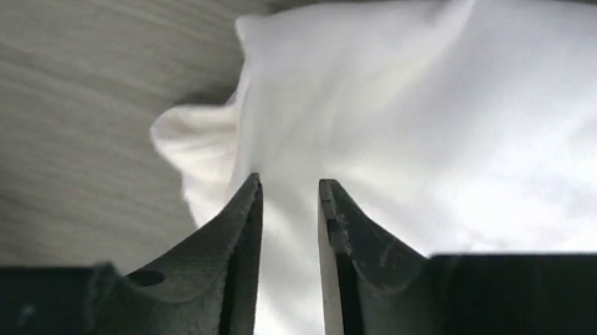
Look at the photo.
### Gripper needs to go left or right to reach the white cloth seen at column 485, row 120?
right

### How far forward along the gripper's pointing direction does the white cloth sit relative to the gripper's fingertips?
1.3 centimeters

